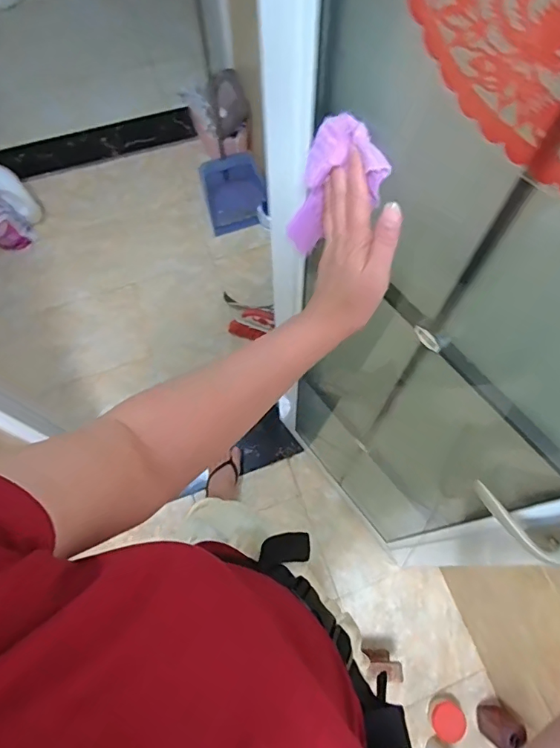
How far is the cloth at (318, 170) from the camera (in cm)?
43.9
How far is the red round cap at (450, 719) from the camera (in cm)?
112.7
